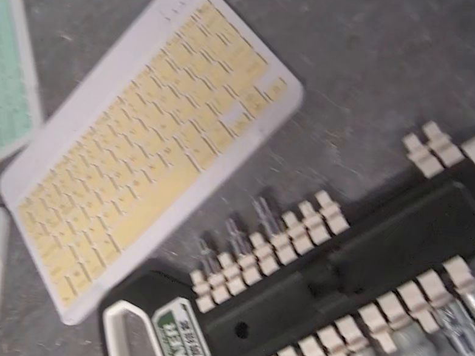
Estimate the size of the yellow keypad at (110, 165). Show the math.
True size ≈ 25.0 cm
Edge pixels: (27, 248), (250, 28)
Size in pixels = √((250 − 27)² + (248 − 28)²) = 313 px
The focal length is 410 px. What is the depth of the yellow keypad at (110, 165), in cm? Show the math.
Depth = focal length × true size / size in pixels = 410 × 25.0 / 313 = 32.7 cm
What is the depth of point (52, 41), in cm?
38.4
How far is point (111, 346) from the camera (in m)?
0.291
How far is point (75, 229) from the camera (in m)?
0.335
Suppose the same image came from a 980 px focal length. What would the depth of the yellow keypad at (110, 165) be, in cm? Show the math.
Depth = focal length × true size / size in pixels = 980 × 25.0 / 313 = 78.3 cm
